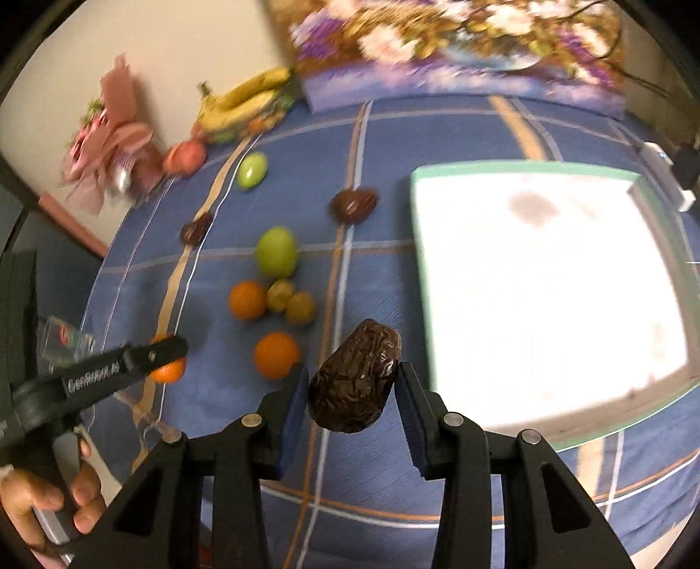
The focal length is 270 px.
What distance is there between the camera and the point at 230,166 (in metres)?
0.37

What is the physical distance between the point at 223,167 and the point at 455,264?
0.40 metres

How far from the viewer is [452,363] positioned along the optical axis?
168 mm

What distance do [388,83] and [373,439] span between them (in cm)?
45.1

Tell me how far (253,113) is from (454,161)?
343 millimetres

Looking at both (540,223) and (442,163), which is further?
(442,163)

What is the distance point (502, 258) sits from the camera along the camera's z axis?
18.5cm

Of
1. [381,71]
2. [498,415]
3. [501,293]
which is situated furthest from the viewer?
[381,71]

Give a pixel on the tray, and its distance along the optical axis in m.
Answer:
[422,272], 0.173 m

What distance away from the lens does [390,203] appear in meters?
0.24

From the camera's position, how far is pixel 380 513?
0.456 feet

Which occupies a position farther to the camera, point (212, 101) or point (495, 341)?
point (212, 101)

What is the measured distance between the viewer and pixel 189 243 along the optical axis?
293 mm

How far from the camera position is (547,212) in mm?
186

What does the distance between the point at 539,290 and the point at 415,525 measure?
0.623 ft

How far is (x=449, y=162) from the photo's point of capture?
0.779 ft

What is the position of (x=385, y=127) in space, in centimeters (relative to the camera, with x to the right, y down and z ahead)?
(4.7, -22.3, 29.2)

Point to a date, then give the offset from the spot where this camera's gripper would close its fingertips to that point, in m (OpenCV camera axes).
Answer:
[354,378], offset (0.001, -0.005, -0.024)

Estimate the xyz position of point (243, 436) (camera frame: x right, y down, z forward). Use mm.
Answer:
(-31, 39, 66)
